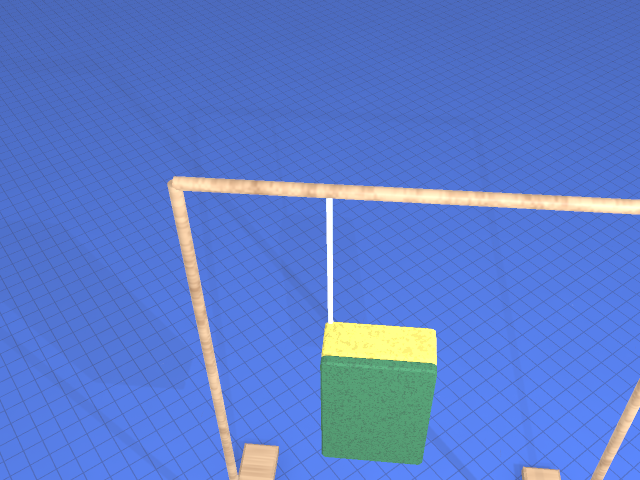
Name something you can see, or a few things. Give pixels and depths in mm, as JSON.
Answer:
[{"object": "sponge", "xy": [376, 391], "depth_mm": 360}]

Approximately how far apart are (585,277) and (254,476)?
1.380ft

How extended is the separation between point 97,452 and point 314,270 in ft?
0.97

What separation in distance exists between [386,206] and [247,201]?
0.17m

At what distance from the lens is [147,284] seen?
2.528ft

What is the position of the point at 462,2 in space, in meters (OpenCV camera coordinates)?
(0.262, -0.437, 1.287)

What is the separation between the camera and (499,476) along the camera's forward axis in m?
0.60

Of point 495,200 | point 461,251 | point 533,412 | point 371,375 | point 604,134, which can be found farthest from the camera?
point 604,134

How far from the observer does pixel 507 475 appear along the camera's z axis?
59.6 cm

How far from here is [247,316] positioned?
2.407ft

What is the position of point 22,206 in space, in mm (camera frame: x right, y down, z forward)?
(-372, -42, 874)

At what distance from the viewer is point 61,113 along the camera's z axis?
1.03 meters

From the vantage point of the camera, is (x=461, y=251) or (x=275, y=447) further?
(x=461, y=251)

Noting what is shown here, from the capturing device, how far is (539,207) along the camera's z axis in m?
0.30

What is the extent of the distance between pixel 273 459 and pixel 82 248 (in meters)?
0.37

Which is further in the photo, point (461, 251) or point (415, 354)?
point (461, 251)

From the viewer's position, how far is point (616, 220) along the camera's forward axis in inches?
32.86

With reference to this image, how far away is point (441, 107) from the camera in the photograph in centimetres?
102.5
